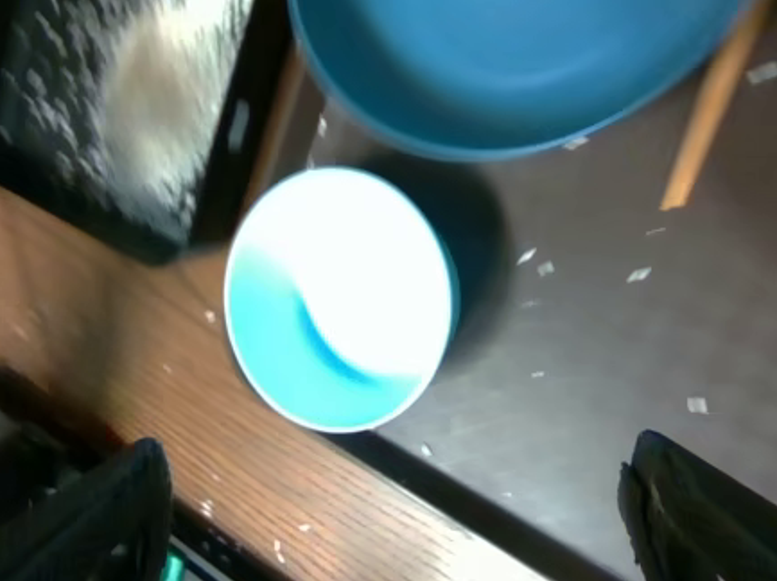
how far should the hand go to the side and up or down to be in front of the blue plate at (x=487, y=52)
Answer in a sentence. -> Centering the claw on the blue plate at (x=487, y=52) means moving it 4.5 cm right and 5.2 cm up.
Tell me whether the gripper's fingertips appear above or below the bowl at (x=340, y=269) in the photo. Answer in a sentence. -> In the photo, the gripper's fingertips are below the bowl at (x=340, y=269).
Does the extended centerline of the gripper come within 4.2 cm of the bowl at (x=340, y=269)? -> No
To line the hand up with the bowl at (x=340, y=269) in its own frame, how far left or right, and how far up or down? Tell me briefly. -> Move the gripper 2.7 cm left and 5.7 cm down.
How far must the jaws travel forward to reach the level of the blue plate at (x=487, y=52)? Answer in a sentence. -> Ignoring sideways offset, the blue plate at (x=487, y=52) is ahead of the fingertips along the tool axis by 22.0 cm.
